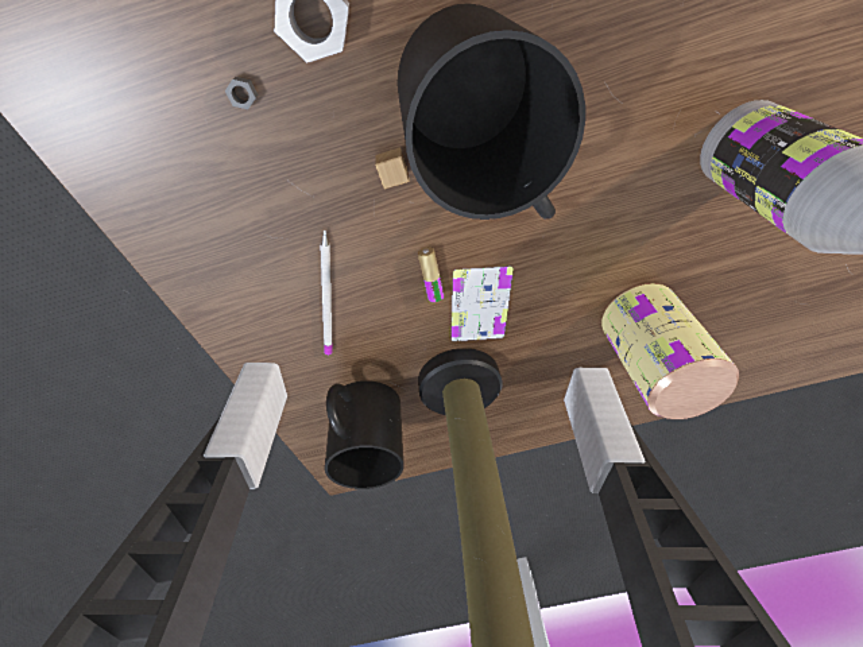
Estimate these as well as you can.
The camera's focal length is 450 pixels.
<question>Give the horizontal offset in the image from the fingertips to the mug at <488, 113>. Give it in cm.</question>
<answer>Right: 4.1 cm</answer>
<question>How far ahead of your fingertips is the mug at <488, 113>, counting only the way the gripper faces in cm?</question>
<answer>24.3 cm</answer>
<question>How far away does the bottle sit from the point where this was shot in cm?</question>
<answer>27.3 cm</answer>
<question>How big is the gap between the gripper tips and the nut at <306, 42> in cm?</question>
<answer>23.5 cm</answer>
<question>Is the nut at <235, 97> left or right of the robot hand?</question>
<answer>Left</answer>
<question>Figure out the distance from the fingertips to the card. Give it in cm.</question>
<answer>29.9 cm</answer>
